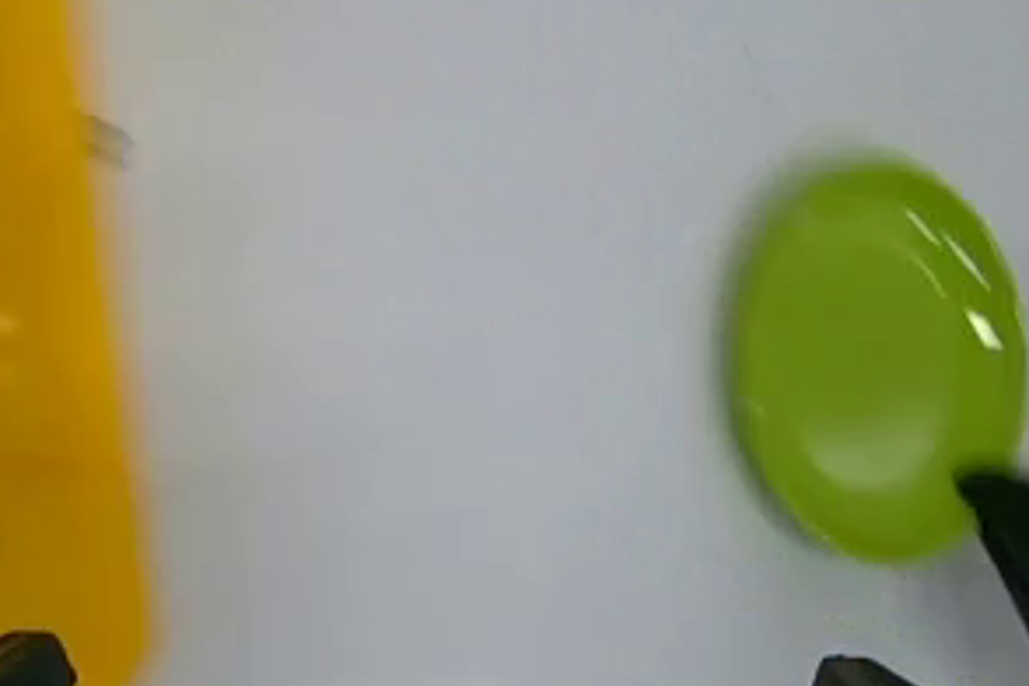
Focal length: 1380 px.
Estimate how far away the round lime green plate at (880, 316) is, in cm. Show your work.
Physical size ~ 15.0 cm
Edge pixels: (880, 159), (880, 558)
Size in pixels = 558 - 159 = 399 px
Distance from the camera = focal length * physical size / size in pixels = 1380 * 15.0 / 399 = 51.9 cm
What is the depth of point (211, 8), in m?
0.341
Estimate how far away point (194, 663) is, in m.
0.351
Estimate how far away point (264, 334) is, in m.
0.359
